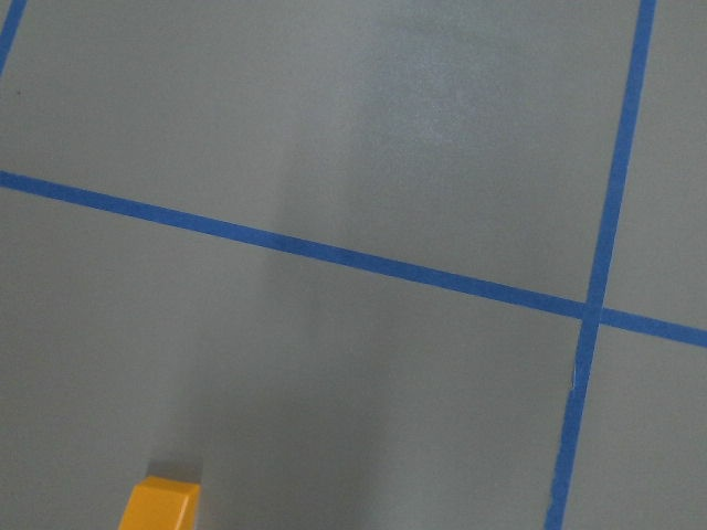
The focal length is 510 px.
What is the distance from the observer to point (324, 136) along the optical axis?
31.9cm

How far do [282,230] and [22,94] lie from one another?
192 mm

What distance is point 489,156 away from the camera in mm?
315

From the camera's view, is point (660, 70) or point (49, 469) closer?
point (49, 469)

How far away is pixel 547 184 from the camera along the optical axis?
0.311 metres

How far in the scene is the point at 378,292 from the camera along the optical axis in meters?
0.306

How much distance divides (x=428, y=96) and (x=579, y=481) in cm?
24.5

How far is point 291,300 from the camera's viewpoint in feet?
1.005

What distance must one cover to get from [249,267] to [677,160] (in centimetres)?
27.0

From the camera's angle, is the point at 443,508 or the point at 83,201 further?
the point at 83,201

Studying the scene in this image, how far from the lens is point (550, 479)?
290 mm

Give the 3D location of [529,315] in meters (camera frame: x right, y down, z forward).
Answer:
(0.103, 0.031, 0.302)

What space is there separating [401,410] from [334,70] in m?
0.214

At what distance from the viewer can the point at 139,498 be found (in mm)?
274

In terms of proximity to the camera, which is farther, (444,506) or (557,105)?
(557,105)

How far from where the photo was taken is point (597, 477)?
289mm

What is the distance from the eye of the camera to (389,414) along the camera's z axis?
296 mm

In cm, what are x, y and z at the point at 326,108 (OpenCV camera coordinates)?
(-1.8, -9.7, 32.1)

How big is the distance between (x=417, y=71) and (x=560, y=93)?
0.297 ft

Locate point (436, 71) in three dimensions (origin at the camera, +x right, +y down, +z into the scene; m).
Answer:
(0.052, -0.122, 0.323)

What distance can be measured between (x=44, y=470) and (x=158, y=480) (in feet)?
0.229
